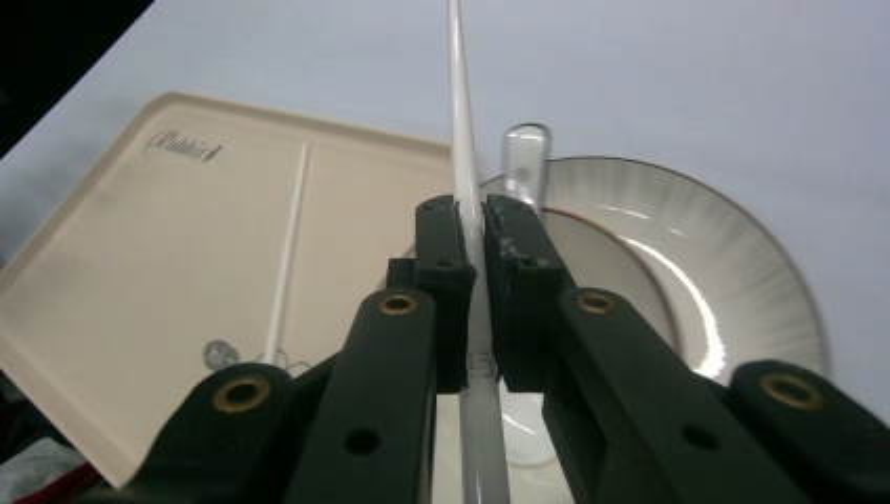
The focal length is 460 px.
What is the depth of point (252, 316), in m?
0.29
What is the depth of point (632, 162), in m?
0.22
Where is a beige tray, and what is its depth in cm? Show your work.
Pixel: (126, 305)
Edge pixels: (66, 431), (332, 122)
Size in pixels = sqrt((332 - 66)**2 + (431 - 122)**2) = 408 px
Actual size ~ 27.5 cm
Depth = focal length * actual size / size in pixels = 460 * 27.5 / 408 = 31.0 cm
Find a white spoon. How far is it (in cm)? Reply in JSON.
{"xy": [525, 152], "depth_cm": 17.5}
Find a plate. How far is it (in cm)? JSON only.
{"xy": [725, 274], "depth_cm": 19.8}
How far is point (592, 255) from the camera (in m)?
0.17
